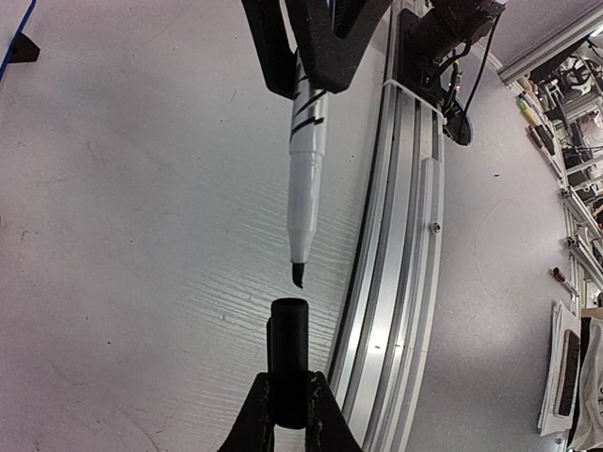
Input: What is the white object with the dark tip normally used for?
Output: Writing or drawing.
Input: Estimate how far the black cap seen at (288, 348) lies from point (502, 244) in the physical scene. In metres, please.
Output: 0.412
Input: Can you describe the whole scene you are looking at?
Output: A white marker with a dark tip is held by a black gripper at the top, pointing down toward a black cap held by another black gripper at the bottom. Behind them is a pale, scuffed work surface with a silver metal rail running along it. Assorted items and some metal framing are visible along the right side.
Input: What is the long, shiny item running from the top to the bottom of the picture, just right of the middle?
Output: It is a silver metal rail with grooves along its length.
Input: How far back from the lens is the white marker seen at (306, 160) (metres)?
Output: 0.084
